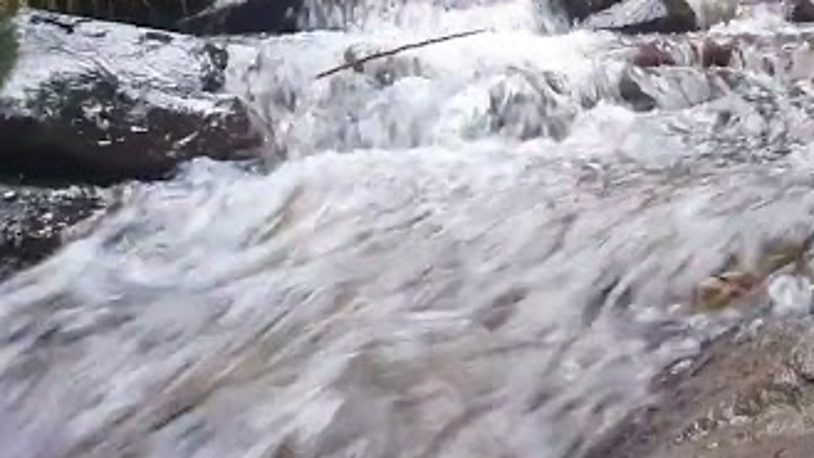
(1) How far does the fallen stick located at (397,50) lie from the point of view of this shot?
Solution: 233.6 cm
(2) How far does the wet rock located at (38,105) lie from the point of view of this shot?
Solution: 189.5 cm
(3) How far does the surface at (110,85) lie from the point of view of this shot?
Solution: 199.5 cm
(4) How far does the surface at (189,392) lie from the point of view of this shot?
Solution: 153.1 cm
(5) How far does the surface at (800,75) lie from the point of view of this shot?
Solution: 263.6 cm
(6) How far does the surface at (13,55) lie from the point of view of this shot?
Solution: 195.3 cm
